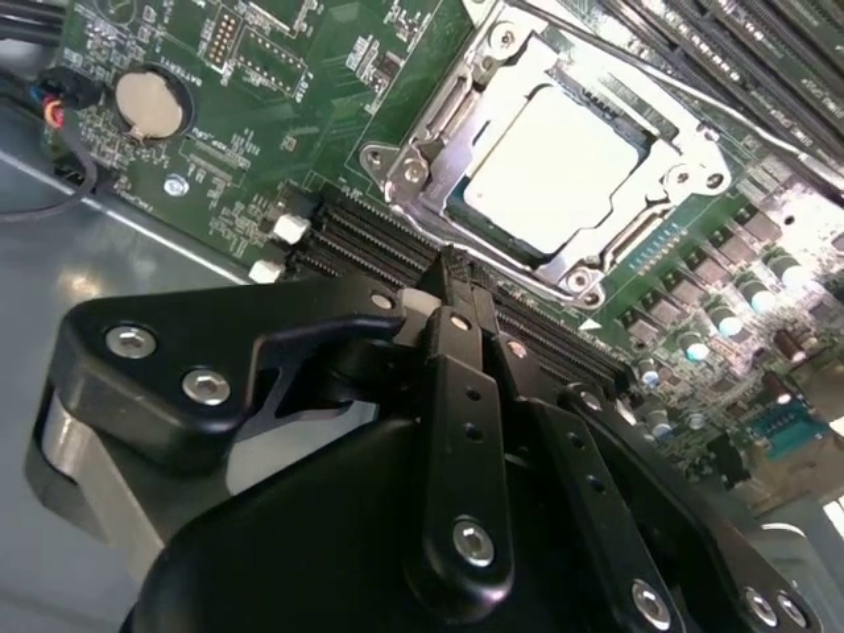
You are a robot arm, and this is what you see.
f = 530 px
est. distance the cpu cover near [580, 257] to the thin metal lever near [644, 66]	6.1 centimetres
the round coin battery near [147, 104] grasp width	2.3 centimetres
depth of the cpu cover near [580, 257]	17.9 centimetres
the thin metal lever near [644, 66] z distance from camera	14.7 centimetres
